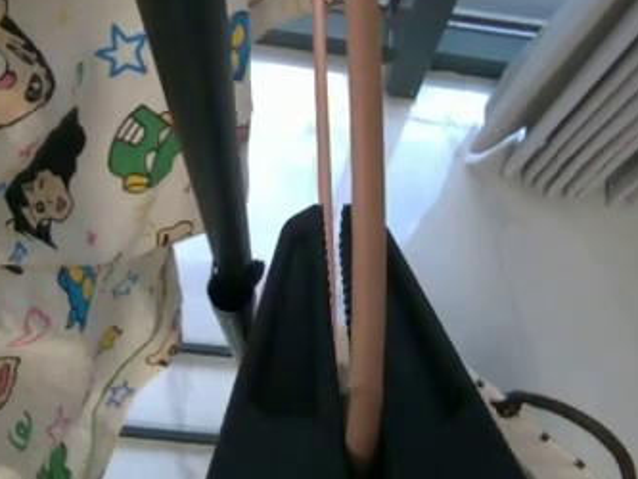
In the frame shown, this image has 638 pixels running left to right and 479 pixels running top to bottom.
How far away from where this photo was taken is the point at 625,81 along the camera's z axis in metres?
0.897

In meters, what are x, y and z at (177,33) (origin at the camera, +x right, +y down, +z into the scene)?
(-0.036, -0.053, 0.158)

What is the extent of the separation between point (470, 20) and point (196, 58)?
1136mm

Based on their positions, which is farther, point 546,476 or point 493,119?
point 493,119

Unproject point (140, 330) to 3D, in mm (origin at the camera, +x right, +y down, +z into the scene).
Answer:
(-121, 62, 416)

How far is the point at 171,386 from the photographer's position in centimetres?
101.6

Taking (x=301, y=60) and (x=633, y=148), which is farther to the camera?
(x=301, y=60)

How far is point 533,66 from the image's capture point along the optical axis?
966 mm

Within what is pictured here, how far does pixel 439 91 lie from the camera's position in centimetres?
121.8

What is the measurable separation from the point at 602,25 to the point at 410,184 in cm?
42.3

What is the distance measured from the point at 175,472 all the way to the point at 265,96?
0.693 metres

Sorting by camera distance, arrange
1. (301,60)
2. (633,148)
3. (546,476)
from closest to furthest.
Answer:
(546,476), (633,148), (301,60)

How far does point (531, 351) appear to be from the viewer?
109.0 cm

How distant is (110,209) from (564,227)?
1.011 meters

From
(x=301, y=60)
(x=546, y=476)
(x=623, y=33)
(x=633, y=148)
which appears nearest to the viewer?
(x=546, y=476)

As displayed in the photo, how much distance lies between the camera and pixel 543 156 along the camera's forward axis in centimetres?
110.6

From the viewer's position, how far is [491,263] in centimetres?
113.1

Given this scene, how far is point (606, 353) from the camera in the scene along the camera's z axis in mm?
1101

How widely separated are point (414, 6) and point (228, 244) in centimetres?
79.9

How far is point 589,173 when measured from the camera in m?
1.106

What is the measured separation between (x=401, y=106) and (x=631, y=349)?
1.959 feet

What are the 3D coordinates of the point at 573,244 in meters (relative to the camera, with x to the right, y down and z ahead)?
(0.460, 0.008, 1.155)
